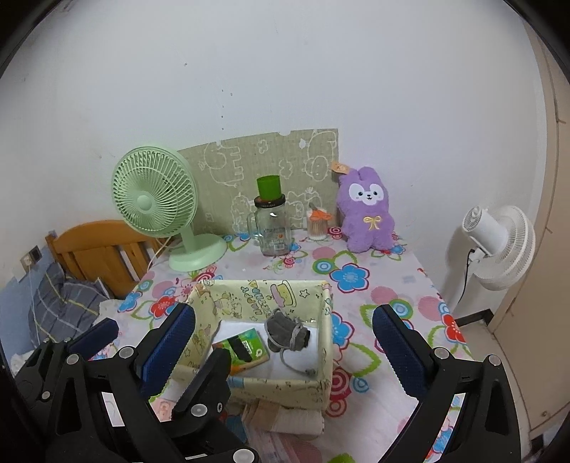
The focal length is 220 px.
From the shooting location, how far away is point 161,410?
20.7 centimetres

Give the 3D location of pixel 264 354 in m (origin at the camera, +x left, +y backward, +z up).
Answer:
(0.026, -0.273, -0.151)

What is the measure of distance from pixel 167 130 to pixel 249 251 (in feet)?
1.417

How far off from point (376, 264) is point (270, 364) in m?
0.316

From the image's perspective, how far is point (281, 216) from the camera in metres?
0.493

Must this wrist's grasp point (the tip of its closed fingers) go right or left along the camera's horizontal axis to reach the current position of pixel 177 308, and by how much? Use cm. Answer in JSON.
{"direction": "left", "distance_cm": 5.4}

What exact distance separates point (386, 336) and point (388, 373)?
0.228 m

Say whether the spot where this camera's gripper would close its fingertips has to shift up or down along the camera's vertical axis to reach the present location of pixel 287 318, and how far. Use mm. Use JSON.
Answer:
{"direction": "down", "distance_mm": 69}

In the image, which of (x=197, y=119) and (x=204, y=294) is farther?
(x=197, y=119)

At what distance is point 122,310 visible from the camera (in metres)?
0.401

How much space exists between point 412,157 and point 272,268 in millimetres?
502

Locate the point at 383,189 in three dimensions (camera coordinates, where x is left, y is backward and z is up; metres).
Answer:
(-0.254, -0.506, 0.138)

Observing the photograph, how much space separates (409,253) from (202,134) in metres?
0.628

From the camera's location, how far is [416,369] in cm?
6.1

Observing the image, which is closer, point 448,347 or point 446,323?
point 448,347

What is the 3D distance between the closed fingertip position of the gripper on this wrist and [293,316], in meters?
0.206

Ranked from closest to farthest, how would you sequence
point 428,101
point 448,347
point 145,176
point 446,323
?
point 448,347 → point 446,323 → point 145,176 → point 428,101

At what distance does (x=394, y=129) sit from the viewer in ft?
1.598

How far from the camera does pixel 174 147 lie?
1.775 feet

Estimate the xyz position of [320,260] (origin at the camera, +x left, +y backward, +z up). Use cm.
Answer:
(-8.4, -49.9, -3.9)

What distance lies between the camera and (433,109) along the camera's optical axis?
435 millimetres

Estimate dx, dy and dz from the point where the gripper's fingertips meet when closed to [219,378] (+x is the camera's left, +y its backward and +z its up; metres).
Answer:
(0.030, 0.047, -0.024)

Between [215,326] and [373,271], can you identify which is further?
[373,271]

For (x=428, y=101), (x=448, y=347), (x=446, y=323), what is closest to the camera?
(x=448, y=347)

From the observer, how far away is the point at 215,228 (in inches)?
26.44

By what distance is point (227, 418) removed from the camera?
0.213 meters

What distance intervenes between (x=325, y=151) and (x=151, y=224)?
463mm
